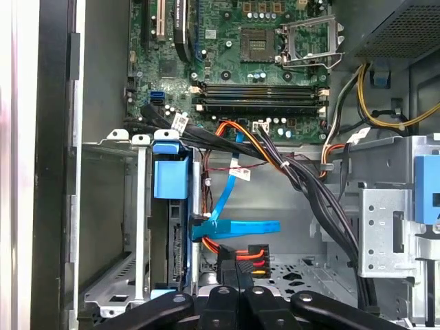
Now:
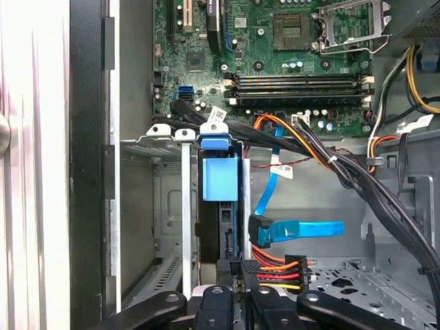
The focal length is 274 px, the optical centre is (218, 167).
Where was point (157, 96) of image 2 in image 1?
[130, 100]
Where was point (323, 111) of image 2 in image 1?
[283, 119]
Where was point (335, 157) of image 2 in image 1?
[288, 162]
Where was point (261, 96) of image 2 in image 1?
[225, 104]
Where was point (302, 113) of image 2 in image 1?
[263, 120]
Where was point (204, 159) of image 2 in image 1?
[156, 162]
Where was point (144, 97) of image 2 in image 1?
[117, 100]
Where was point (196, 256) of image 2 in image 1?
[147, 246]
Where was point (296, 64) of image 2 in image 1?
[260, 75]
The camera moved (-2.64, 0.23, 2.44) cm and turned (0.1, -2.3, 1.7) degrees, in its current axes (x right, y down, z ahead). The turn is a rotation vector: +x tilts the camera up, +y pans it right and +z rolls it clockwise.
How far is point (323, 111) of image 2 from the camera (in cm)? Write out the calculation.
In image 1: (283, 119)
Lens distortion: small
Corrected for the turn = (283, 119) rotated by (-0.1, 2.3, -1.7) degrees = (293, 117)
Parallax in x = 293 - 323 = -30 px
Pixels from centre = 293 - 218 = 75 px
Depth = (focal length × move right - pixels from centre × move ahead) / parallax = (274 × (-2.64) - 75 × 2.44) / (-30) = (-723.36 - 183) / (-30) = -906.36 / (-30) = 30.2 cm
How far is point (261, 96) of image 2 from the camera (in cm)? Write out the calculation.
In image 1: (225, 104)
Lens distortion: small
Corrected for the turn = (225, 104) rotated by (-0.1, 2.3, -1.7) degrees = (234, 104)
Parallax in x = 234 - 261 = -27 px
Pixels from centre = 234 - 218 = 16 px
Depth = (focal length × move right - pixels from centre × move ahead) / parallax = (274 × (-2.64) - 16 × 2.44) / (-27) = (-723.36 - 39.04) / (-27) = -762.4 / (-27) = 28.2 cm
